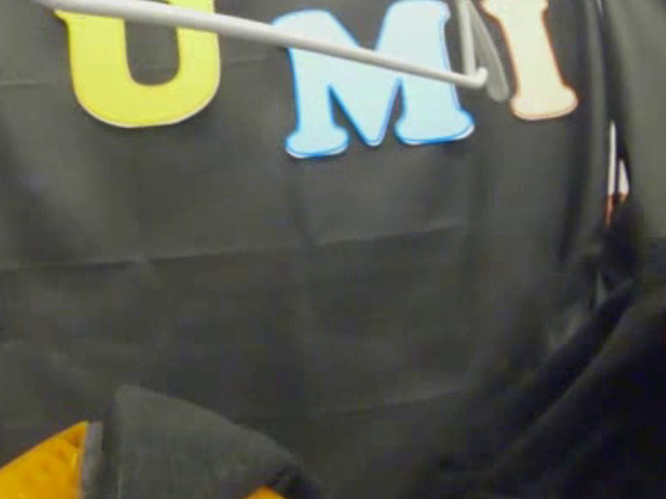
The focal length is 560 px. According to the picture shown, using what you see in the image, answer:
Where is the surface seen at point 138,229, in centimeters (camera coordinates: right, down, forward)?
(-33.7, -3.7, 90.7)

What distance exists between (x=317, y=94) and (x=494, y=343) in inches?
27.24

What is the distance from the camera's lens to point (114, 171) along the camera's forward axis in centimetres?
88.3

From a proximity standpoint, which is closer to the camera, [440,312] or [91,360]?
[91,360]

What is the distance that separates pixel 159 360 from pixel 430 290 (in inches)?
20.79

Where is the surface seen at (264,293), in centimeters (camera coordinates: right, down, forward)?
(-11.9, 9.0, 98.1)

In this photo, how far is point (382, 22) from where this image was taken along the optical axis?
96.1cm

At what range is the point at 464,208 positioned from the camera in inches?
41.42

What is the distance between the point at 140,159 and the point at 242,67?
0.868 feet

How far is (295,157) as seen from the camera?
37.63 inches

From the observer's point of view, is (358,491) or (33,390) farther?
(358,491)

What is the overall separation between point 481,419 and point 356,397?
0.344 meters

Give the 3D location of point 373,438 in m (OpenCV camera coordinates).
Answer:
(0.119, 0.448, 1.102)

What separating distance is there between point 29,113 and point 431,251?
811mm

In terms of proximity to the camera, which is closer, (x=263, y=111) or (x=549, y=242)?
(x=263, y=111)

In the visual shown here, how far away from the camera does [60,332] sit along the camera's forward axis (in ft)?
2.931

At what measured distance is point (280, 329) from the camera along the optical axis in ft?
3.280

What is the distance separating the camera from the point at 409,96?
99.8 centimetres

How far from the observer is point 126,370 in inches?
36.85

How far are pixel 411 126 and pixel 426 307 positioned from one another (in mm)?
387

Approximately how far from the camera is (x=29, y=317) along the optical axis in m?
0.874
